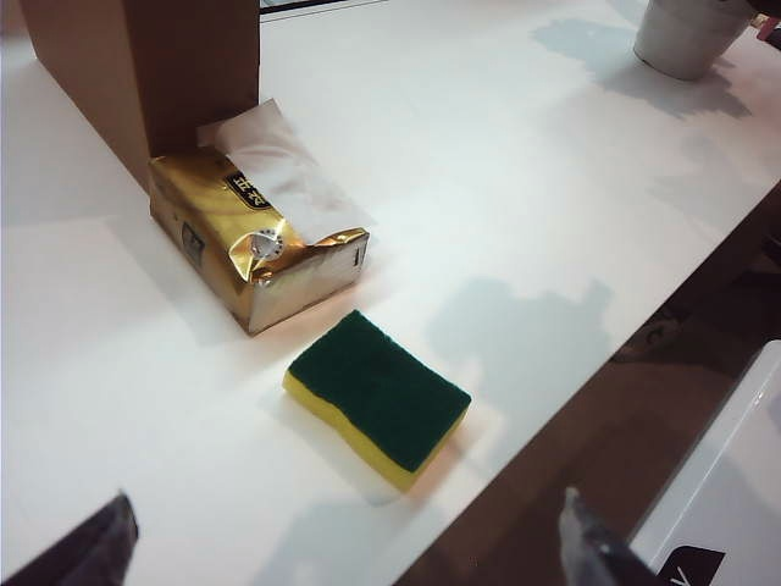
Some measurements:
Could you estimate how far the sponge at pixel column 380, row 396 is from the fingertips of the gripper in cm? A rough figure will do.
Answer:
26 cm
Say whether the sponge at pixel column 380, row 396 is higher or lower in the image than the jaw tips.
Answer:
higher
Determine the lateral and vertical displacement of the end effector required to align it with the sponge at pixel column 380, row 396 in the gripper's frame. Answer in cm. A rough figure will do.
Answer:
1 cm left and 15 cm down
